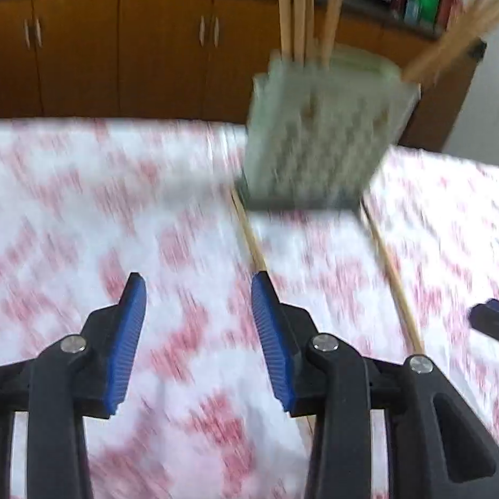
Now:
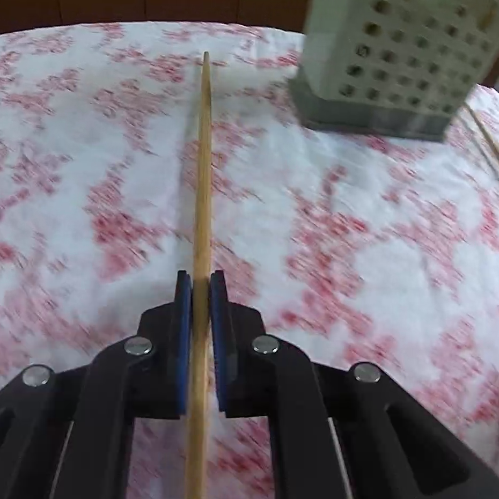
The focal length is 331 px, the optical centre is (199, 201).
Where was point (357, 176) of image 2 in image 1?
[281, 245]
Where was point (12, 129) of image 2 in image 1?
[33, 215]
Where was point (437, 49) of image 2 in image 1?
[341, 147]
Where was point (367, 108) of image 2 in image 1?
[290, 195]
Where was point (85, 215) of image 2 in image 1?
[97, 278]
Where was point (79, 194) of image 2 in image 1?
[91, 264]
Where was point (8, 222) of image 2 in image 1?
[42, 282]
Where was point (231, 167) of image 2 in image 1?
[192, 245]
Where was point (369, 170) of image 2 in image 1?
[290, 240]
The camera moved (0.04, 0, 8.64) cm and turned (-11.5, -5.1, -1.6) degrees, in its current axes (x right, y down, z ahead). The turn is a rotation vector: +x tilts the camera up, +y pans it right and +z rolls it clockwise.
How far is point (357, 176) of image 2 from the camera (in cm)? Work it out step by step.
Same point in image 1: (281, 245)
Lens distortion: too large to triangulate
Depth by eye ≈ 17.2 cm
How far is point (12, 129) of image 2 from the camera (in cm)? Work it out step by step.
Same point in image 1: (33, 215)
Lens distortion: too large to triangulate
Depth by eye ≈ 18.3 cm
